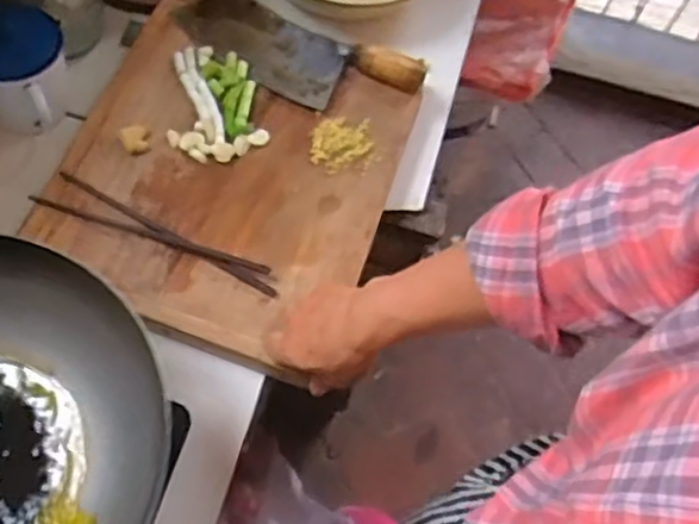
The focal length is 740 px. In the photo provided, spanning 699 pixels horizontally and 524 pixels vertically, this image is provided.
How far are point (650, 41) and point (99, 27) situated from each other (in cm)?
166.6

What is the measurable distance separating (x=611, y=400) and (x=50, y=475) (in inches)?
15.79

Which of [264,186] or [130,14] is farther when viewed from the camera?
[130,14]

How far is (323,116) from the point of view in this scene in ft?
2.541

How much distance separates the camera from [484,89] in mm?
1349

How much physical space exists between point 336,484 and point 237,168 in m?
0.865

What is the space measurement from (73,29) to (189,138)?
0.210 meters

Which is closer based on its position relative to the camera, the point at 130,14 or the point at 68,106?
the point at 68,106

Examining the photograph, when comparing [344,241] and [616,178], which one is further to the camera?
[344,241]

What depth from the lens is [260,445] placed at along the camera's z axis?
1292 millimetres

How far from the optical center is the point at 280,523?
4.121 feet

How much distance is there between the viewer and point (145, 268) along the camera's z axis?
0.650 metres

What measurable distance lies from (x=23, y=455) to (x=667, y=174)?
0.474 metres

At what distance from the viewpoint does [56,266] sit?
53.9 centimetres

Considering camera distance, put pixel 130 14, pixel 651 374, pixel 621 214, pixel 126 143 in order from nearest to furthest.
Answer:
pixel 651 374 → pixel 621 214 → pixel 126 143 → pixel 130 14

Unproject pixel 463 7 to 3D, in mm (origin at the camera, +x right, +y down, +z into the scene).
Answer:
(138, -320, 952)

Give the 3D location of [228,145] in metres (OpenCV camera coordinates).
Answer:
(-0.125, -0.117, 0.734)

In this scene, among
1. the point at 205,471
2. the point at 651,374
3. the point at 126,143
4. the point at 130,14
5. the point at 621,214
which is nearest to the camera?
the point at 651,374

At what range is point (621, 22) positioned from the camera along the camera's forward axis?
6.961ft

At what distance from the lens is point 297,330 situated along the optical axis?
1.906 ft

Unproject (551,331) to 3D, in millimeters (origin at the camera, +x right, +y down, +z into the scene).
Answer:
(111, 39, 440)

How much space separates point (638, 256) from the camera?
0.382m

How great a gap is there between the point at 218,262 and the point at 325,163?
161mm
